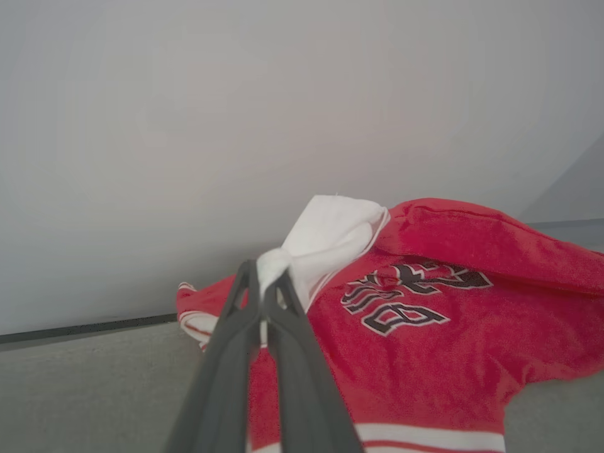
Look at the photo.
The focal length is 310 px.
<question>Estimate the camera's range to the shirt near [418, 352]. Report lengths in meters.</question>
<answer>around 0.227 meters</answer>
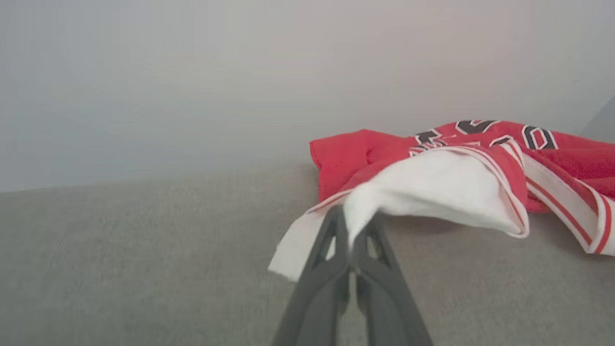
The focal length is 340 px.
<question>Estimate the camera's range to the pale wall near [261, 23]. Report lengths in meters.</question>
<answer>around 0.355 meters</answer>
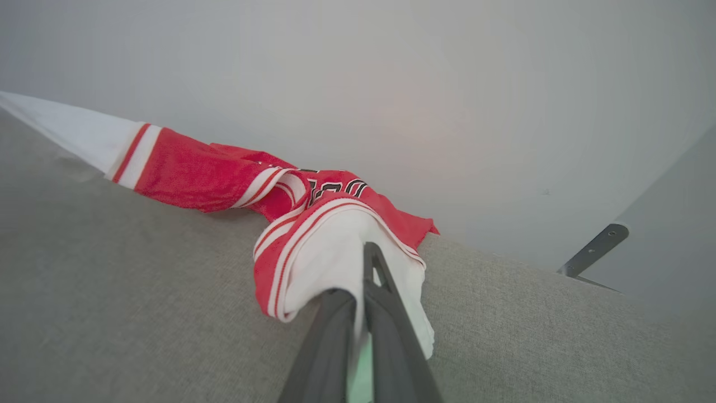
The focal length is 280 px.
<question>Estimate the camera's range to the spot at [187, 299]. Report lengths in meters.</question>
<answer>around 0.202 meters</answer>
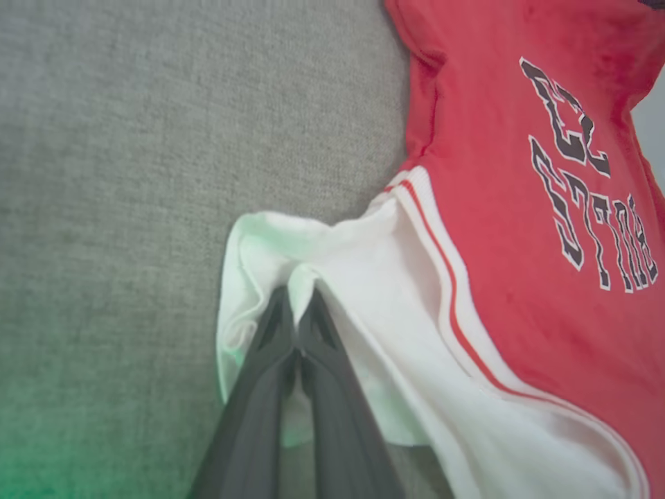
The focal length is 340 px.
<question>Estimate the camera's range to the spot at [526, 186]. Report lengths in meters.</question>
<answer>around 0.171 meters</answer>
